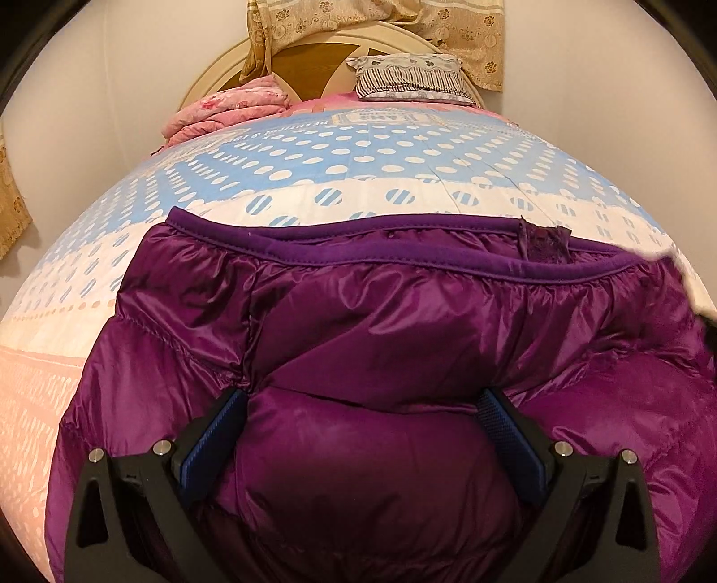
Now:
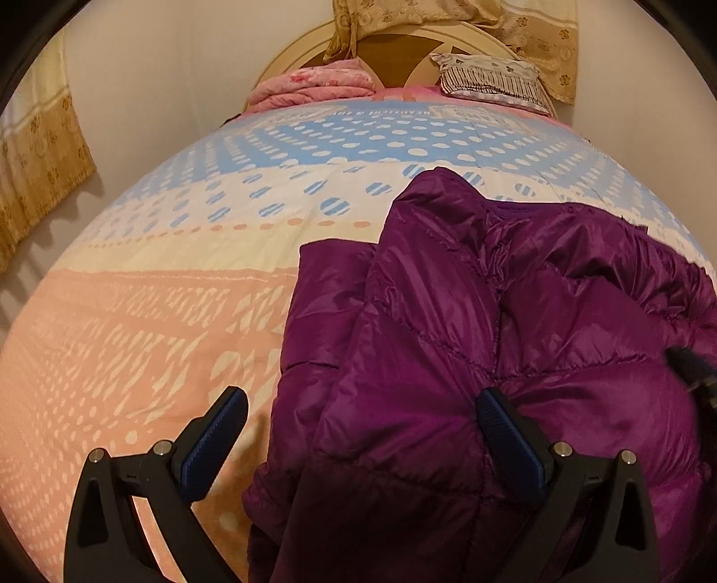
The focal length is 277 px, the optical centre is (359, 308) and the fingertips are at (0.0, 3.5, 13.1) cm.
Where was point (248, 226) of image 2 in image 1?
[100, 303]
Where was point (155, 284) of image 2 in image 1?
[42, 369]
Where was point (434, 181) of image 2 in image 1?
[144, 255]
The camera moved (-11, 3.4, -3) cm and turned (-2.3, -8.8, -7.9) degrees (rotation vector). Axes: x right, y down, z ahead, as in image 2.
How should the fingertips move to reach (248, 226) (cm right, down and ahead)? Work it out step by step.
In image 1: (100, 303)
Lens distortion: too large to triangulate
Estimated depth ≈ 24.1 cm
Right of the camera ≈ -10.6 cm
Down from the camera ≈ -7.8 cm
From the fingertips = (right, down, depth) - fingertips = (-10.6, -7.8, 24.1) - (0.0, 3.5, 13.1) = (-10.6, -11.3, 11.0) cm
Would the fingertips close on that exact spot? no
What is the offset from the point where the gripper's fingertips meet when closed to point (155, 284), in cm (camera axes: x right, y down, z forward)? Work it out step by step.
In image 1: (42, 369)
Lens distortion: too large to triangulate
Estimated depth ≈ 20.0 cm
Right of the camera ≈ -18.4 cm
Down from the camera ≈ -2.1 cm
From the fingertips = (right, down, depth) - fingertips = (-18.4, -2.1, 20.0) - (0.0, 3.5, 13.1) = (-18.4, -5.6, 6.9) cm
Would the fingertips close on that exact spot? no
